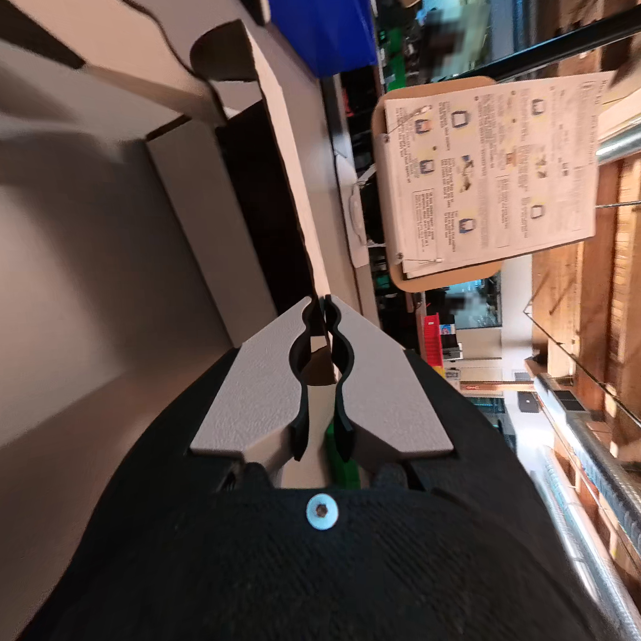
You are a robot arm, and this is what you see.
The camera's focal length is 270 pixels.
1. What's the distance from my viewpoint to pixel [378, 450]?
About 6.6 cm
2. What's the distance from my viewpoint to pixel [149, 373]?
About 15.8 cm
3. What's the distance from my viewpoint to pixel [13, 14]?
About 6.2 cm
